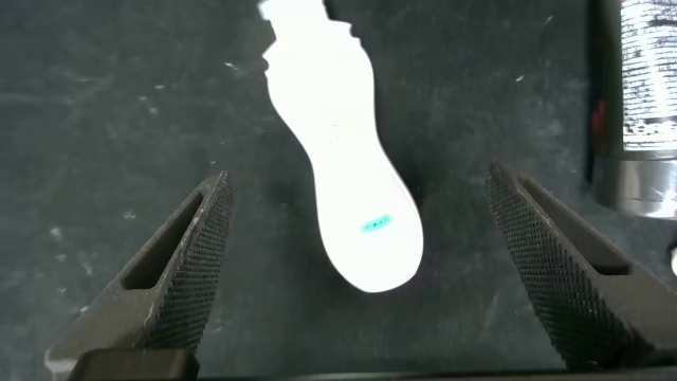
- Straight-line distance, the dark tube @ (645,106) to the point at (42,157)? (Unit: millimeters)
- 278 millimetres.
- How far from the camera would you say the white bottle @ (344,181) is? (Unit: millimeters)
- 138 millimetres.
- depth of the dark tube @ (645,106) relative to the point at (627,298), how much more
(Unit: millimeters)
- 74 millimetres.
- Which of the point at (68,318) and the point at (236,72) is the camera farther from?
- The point at (68,318).
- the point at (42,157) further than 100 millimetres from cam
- Yes.
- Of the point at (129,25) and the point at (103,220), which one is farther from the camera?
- The point at (103,220).
